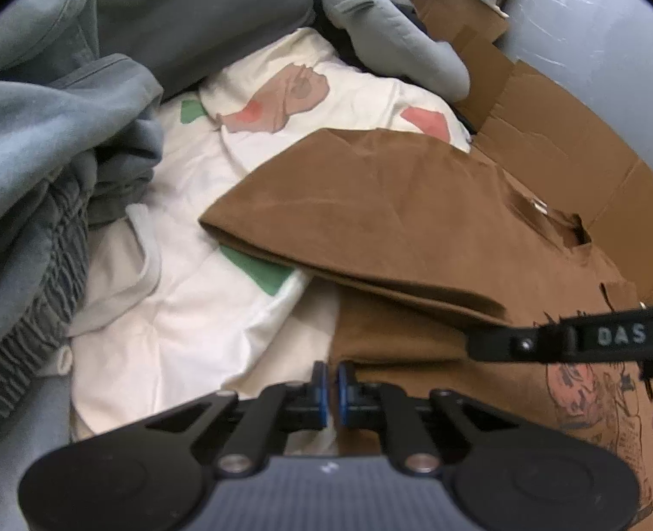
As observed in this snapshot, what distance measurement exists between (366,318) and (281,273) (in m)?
0.049

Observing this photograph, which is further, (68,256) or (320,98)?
(320,98)

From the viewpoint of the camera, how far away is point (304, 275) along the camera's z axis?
0.159 m

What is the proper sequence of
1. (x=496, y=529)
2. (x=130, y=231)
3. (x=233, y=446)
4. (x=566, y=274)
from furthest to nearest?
1. (x=566, y=274)
2. (x=130, y=231)
3. (x=233, y=446)
4. (x=496, y=529)

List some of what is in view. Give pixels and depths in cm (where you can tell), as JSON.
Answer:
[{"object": "grey garment", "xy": [397, 38], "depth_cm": 30.6}, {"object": "brown T-shirt", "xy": [397, 215]}, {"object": "white printed garment", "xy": [181, 317], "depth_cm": 13.9}, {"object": "cardboard box", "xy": [568, 141], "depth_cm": 42.2}]

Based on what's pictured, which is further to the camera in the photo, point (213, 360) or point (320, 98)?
point (320, 98)

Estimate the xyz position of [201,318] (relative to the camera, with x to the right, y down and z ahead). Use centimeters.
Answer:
(-6.0, 2.5, 14.0)

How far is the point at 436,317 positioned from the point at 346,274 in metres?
0.050

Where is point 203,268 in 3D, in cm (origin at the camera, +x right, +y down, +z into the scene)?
(-6.5, 0.1, 15.7)

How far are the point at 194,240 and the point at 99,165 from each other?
7.8cm

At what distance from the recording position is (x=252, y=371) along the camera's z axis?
133 mm

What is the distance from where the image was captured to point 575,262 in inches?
12.19

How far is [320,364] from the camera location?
12.9 centimetres

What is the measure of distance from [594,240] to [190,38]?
718 mm

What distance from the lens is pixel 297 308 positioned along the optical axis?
0.160 meters

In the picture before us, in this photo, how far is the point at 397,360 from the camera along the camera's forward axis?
5.64 inches

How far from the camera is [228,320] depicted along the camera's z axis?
14.1 cm

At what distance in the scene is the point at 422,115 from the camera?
32.4cm
